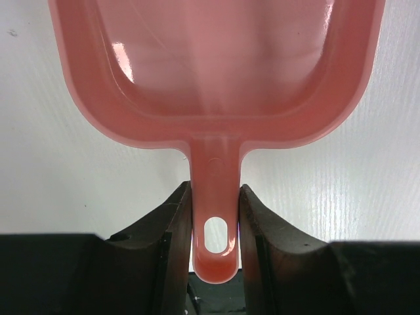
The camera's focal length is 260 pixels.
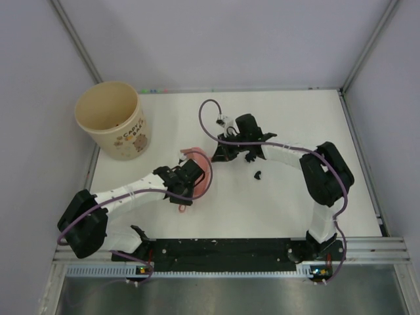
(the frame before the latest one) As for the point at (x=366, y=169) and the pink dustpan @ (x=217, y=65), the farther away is the point at (x=366, y=169).
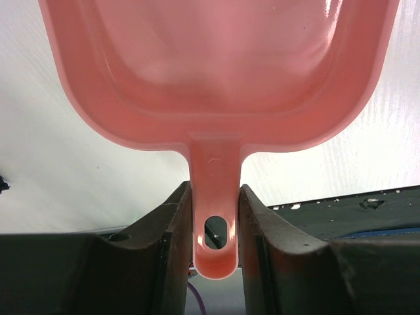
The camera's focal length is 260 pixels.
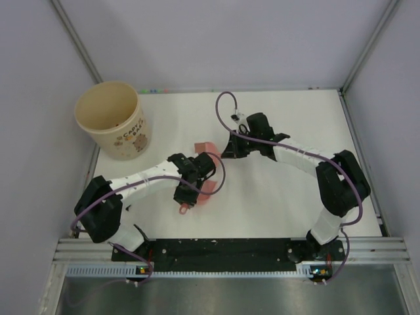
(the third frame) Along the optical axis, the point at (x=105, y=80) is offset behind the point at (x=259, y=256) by 2.7 inches.
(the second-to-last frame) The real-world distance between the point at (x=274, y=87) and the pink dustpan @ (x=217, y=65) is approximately 1.3 inches.
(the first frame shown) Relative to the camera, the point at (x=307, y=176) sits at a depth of 7.1 inches.
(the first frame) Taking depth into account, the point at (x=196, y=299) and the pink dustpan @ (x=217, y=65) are 9.1 inches apart.
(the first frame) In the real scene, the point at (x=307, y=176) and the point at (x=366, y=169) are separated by 1.5 inches, point to point.
